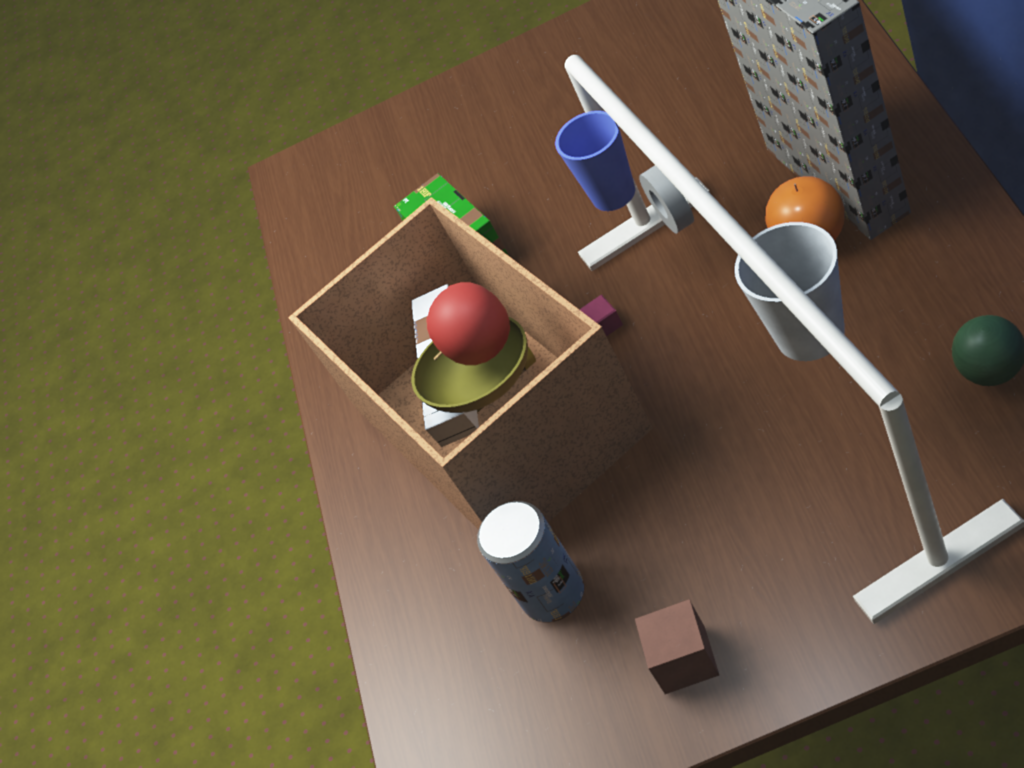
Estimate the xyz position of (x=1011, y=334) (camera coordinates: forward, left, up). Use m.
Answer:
(1.415, -0.459, 0.046)

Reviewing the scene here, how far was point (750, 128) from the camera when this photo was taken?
1.782 m

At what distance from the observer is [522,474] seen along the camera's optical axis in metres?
1.490

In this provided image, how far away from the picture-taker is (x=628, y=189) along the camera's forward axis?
160.0 cm

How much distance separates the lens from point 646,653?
1.361 m

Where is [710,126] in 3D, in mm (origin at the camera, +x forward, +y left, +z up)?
(1808, -233, 303)

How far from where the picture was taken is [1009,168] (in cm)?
201.8

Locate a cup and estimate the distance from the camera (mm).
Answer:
[597,159], 1544 mm

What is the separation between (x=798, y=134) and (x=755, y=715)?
622 mm

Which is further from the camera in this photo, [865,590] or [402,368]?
[402,368]

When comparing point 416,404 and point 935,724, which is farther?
point 935,724

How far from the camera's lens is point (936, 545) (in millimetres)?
1327

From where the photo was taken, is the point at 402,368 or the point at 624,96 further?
the point at 624,96

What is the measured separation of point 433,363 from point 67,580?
1.301m

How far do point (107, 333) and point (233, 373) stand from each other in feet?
1.156

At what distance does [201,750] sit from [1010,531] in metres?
1.384

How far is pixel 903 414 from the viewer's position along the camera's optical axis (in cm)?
118.7

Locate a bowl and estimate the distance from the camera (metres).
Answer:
(469, 381), 1.556 metres

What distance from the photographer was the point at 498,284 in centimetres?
165.3
